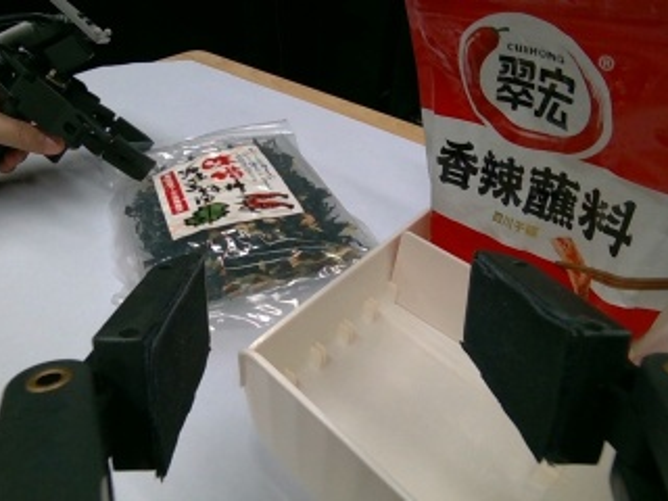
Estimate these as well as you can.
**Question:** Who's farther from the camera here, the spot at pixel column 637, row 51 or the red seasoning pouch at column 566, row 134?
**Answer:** Looking at the spot at pixel column 637, row 51 and the red seasoning pouch at column 566, row 134, the one further back is the red seasoning pouch at column 566, row 134.

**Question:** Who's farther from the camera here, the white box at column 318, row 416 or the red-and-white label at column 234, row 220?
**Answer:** Looking at the white box at column 318, row 416 and the red-and-white label at column 234, row 220, the one further back is the red-and-white label.

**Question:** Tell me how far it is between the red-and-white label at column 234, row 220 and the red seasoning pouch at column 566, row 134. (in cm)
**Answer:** A string stretched from the red-and-white label at column 234, row 220 to the red seasoning pouch at column 566, row 134 would measure 21.3 cm.

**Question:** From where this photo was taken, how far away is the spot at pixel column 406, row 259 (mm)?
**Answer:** From where the picture was taken, the spot at pixel column 406, row 259 is about 286 mm away.

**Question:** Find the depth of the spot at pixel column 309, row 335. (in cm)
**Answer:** The distance between the lens and the spot at pixel column 309, row 335 is 25.0 cm.

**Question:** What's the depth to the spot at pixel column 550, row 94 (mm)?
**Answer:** The distance from the camera to the spot at pixel column 550, row 94 is 203 mm.

